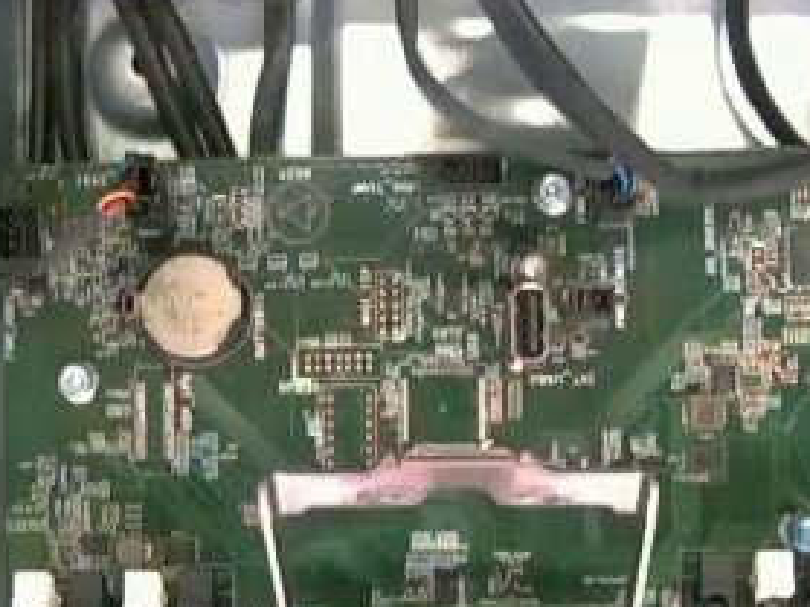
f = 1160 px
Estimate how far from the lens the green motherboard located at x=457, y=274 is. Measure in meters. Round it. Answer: Somewhere near 0.23 m.
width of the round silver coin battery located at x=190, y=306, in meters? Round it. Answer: I'd say 0.02 m.
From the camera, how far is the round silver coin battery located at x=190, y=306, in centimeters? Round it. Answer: The depth is 22 cm.
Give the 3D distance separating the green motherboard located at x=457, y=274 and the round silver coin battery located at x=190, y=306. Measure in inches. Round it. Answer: Approximately 2 in.
